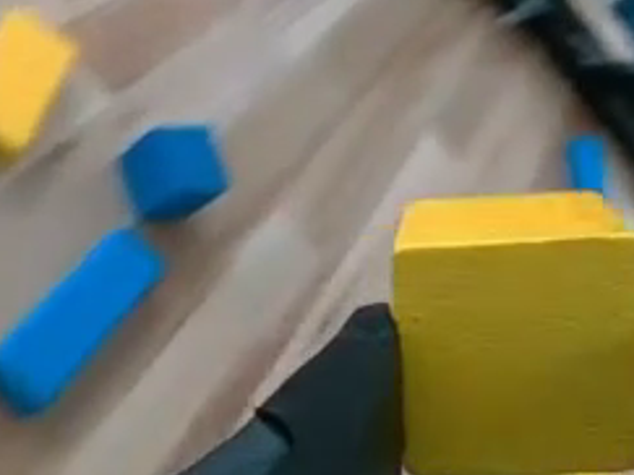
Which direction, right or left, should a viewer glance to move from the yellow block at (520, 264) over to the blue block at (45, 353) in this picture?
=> Left.
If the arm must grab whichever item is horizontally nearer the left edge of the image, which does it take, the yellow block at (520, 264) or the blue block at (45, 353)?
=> The blue block.
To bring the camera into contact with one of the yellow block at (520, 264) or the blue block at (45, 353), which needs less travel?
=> The yellow block.
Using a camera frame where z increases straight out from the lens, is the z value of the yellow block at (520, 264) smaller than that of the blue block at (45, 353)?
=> Yes.
